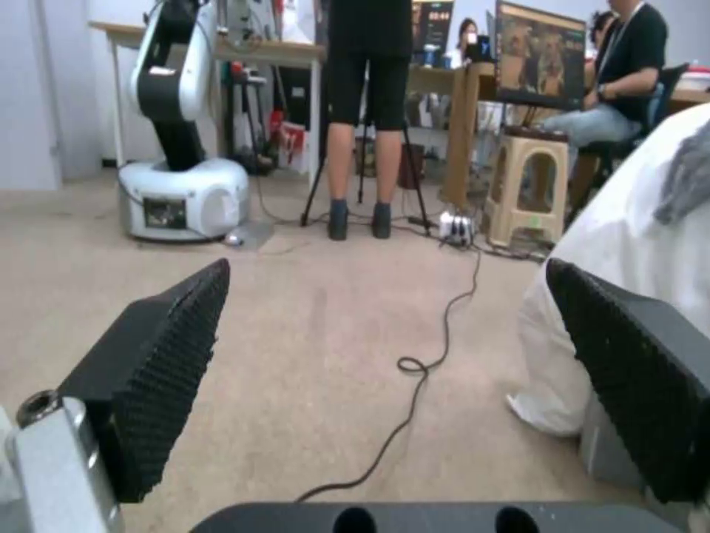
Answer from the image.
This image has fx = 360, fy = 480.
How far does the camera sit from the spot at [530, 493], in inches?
26.5

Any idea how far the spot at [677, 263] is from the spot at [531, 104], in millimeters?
1484

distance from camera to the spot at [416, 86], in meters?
2.664

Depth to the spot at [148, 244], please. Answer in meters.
1.554

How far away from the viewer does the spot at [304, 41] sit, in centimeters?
211.4

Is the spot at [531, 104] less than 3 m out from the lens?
Yes.

